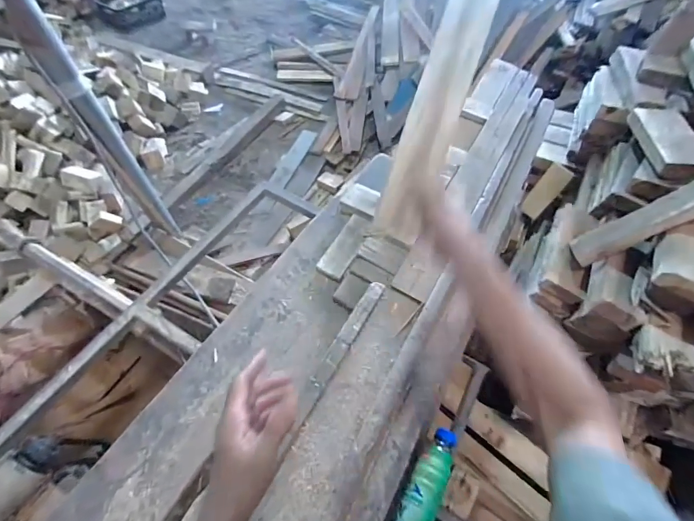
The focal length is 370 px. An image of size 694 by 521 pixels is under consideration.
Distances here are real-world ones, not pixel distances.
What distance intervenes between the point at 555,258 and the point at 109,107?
7.592 feet

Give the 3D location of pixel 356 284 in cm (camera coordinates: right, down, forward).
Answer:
(2.2, 5.7, 88.5)

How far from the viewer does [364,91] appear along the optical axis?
2.45m

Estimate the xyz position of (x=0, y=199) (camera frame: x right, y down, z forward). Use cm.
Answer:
(-159.1, -28.0, 169.0)

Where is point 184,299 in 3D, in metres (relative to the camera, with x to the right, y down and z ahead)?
(-0.504, 0.122, 1.137)

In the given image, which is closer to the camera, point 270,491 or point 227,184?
point 270,491

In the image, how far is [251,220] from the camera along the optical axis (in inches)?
70.26

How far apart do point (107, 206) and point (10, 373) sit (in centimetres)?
78.8

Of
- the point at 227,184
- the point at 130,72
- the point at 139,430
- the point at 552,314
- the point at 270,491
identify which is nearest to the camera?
the point at 270,491

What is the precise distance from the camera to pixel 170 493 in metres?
0.65

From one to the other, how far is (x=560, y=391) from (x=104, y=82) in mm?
2592

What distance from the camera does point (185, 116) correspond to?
7.896 feet

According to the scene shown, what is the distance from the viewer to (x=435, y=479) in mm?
661

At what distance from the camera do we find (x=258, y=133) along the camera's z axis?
236.6 cm

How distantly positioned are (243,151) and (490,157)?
1638 mm

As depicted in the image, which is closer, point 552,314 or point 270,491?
point 270,491

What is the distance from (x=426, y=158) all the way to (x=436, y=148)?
2.3 centimetres

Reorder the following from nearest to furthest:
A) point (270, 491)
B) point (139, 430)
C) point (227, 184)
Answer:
1. point (270, 491)
2. point (139, 430)
3. point (227, 184)

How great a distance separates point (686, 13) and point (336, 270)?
106.0 cm

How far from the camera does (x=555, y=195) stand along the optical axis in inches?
42.70

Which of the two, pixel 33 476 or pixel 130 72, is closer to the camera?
pixel 33 476

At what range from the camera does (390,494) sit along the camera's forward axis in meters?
0.62

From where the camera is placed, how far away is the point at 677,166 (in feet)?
2.35
